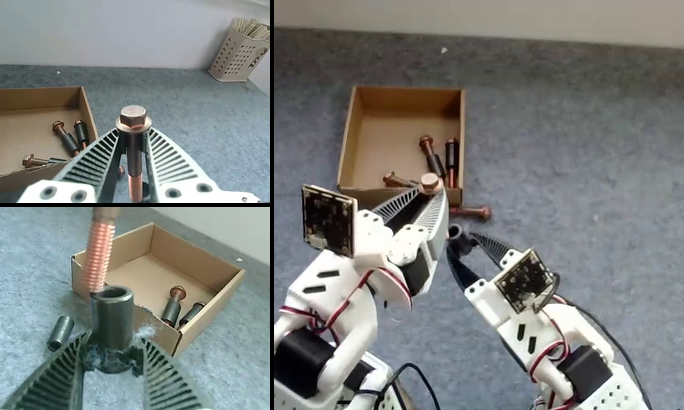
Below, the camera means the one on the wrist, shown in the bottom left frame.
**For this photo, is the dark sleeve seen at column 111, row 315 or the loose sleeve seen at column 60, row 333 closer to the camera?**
the dark sleeve

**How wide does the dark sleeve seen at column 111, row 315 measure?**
1.7 centimeters

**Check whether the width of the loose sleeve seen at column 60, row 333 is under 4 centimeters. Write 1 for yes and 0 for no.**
1

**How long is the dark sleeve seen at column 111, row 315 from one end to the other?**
2.5 centimeters

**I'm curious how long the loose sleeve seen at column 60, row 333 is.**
3.8 centimeters

